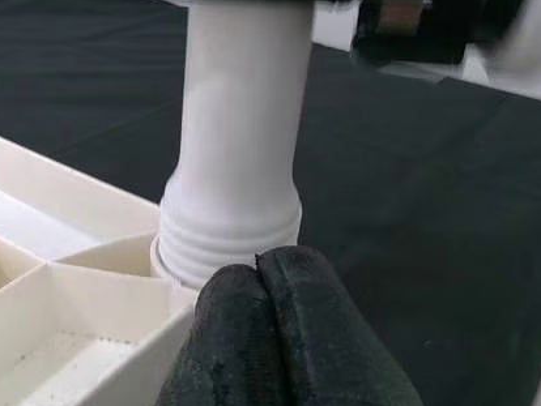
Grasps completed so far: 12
<question>How far away does the spot at pixel (446,24) sit from the point where this was shot?</question>
<answer>14.2 centimeters.</answer>
<question>Give me the depth of the spot at pixel (122,231).</question>
<answer>22.2 centimeters.</answer>
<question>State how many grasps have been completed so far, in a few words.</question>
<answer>12 grasps</answer>
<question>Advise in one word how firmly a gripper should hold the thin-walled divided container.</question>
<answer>Gently</answer>
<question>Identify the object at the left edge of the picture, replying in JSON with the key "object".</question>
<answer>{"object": "off-white divided tray"}</answer>
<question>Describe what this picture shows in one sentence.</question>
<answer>A dark two-fingered gripper is close to a white cylindrical object with a ridged base, beside an off-white divided tray on a black surface.</answer>
